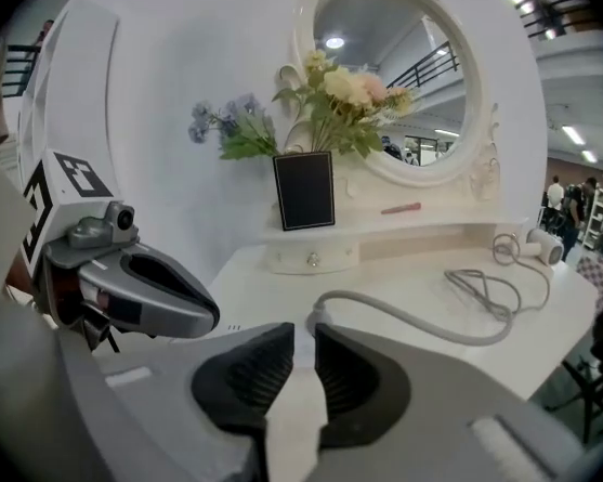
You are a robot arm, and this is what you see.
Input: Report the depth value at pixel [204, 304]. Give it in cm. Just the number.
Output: 11.4
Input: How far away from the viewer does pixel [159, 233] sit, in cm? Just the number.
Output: 47.5
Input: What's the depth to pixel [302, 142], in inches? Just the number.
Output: 12.5
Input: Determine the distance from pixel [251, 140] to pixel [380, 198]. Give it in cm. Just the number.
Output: 30.2
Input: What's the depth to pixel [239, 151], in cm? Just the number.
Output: 25.7
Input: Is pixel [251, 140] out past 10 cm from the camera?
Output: Yes.
